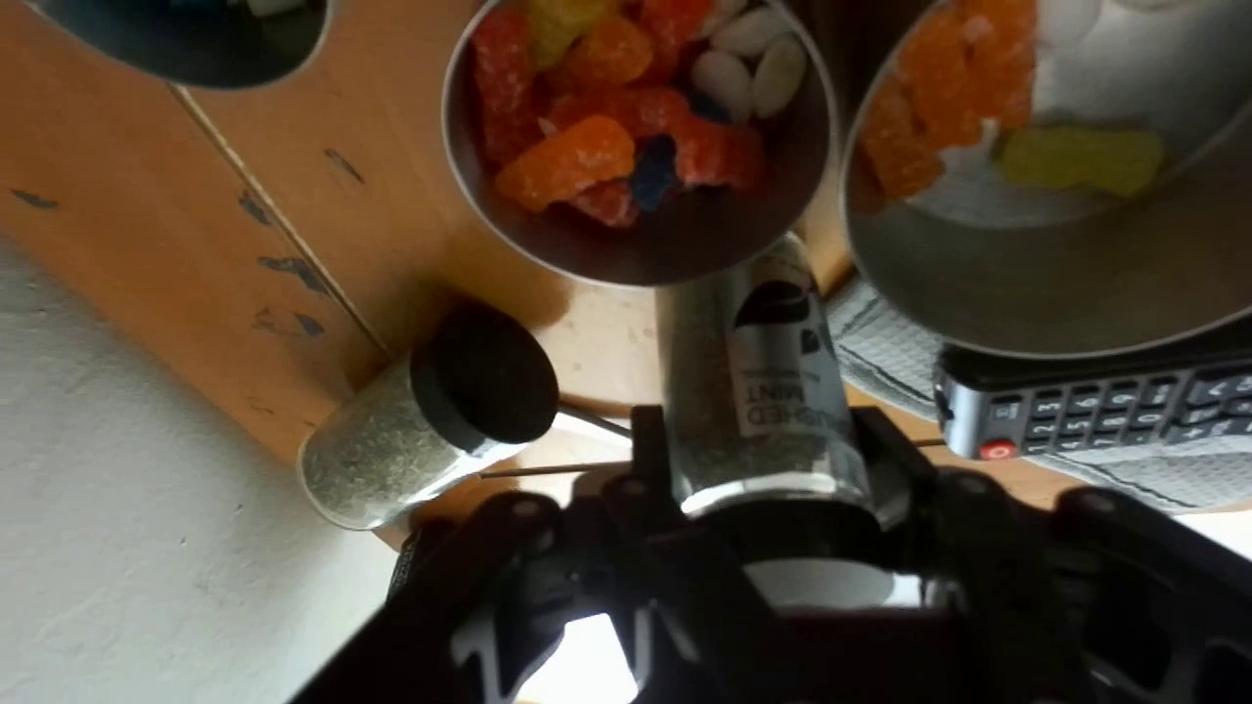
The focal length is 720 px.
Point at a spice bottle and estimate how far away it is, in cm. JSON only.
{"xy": [454, 409], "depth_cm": 19.5}
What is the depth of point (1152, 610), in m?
0.107
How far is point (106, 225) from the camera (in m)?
0.193
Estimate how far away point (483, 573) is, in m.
0.101
